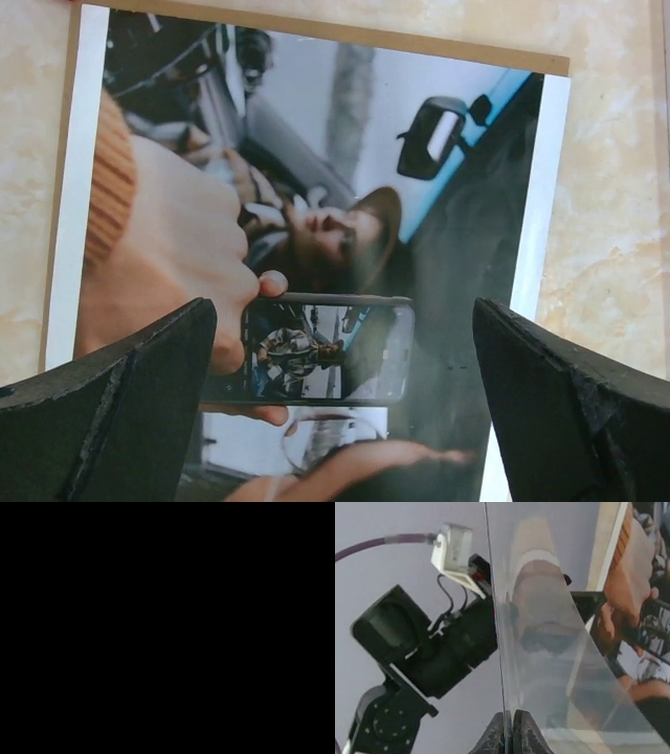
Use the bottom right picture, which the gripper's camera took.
Estimate how far from the lens the surface at (405, 655) is. No need to be exact.
Answer: 46 centimetres
Which would the camera see as farther away: the surface at (478, 539) or the surface at (412, 730)?
Answer: the surface at (478, 539)
How long would a straight line from the surface at (405, 655) to the surface at (412, 730) be? No need to be exact.
Answer: 8 centimetres
